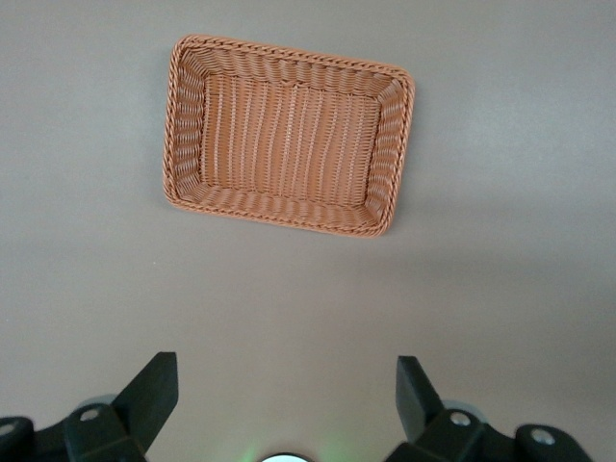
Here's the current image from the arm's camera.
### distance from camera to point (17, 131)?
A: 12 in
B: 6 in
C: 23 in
C

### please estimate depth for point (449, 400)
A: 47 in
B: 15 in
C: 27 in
C

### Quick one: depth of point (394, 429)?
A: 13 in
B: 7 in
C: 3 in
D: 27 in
D

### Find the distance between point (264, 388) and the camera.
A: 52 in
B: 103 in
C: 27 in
C

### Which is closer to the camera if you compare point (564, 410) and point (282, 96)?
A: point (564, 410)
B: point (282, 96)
B

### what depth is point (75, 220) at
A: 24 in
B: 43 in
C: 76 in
A

